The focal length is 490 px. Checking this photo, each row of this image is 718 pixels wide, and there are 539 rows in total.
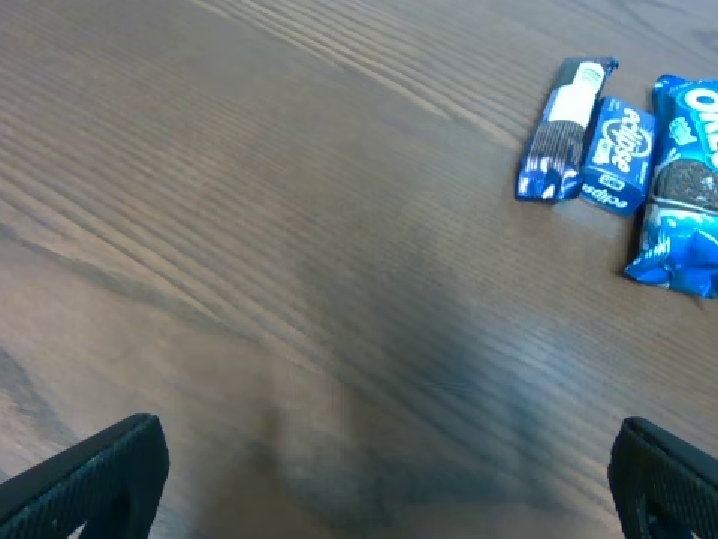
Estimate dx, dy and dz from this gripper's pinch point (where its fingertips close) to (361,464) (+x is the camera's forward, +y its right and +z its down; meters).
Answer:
(0.088, -0.003, 0.040)

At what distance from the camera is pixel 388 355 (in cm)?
20.9

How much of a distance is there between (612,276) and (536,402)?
0.09 m

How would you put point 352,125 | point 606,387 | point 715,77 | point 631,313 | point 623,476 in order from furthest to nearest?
point 715,77, point 352,125, point 631,313, point 606,387, point 623,476

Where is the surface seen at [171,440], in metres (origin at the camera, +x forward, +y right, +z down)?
(0.180, -0.068, 0.062)

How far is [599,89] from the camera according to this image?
0.29 meters

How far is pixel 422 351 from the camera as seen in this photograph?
212mm

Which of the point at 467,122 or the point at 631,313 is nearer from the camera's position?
the point at 631,313

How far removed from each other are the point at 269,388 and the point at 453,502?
0.271 feet

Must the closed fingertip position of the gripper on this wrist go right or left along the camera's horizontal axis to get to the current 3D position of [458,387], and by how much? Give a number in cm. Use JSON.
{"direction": "right", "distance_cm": 3.8}

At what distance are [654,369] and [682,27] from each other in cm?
35.3

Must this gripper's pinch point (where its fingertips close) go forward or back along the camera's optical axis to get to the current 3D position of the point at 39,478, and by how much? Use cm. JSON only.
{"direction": "back", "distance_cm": 2.6}

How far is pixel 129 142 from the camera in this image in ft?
0.82

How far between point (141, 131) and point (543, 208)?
8.65 inches

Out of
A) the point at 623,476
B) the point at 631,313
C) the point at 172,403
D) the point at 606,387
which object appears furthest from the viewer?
the point at 631,313

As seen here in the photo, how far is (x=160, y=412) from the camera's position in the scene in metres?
0.18

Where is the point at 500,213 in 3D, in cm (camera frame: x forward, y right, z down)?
(26.1, 7.7, -3.1)

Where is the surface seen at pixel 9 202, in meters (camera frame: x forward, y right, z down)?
(0.224, -0.156, -0.030)

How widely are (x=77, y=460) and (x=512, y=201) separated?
241 millimetres

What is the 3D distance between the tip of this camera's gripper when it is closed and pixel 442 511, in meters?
0.10

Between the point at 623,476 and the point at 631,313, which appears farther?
the point at 631,313

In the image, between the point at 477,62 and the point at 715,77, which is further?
the point at 715,77

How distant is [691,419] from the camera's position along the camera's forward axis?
21.0 centimetres

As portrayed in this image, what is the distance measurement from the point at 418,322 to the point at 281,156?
0.12 metres

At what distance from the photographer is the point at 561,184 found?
0.25 m

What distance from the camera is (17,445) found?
0.17m

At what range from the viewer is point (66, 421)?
0.586 feet
